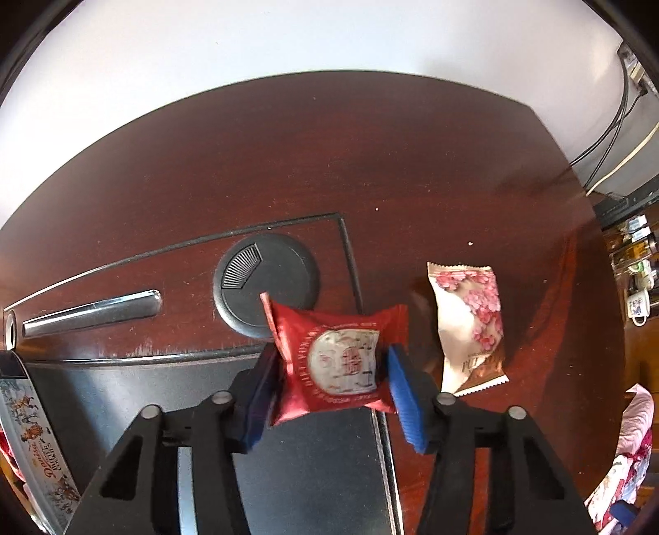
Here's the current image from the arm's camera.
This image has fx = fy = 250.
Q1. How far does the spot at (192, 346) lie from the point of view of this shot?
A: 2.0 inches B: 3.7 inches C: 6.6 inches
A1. C

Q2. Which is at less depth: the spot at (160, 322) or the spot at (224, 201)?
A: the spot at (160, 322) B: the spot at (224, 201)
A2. A

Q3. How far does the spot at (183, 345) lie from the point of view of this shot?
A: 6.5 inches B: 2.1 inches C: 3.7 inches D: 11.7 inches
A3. A

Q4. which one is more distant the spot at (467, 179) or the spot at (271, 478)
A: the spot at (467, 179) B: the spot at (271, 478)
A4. A

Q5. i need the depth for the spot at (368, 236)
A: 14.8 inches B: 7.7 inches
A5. B

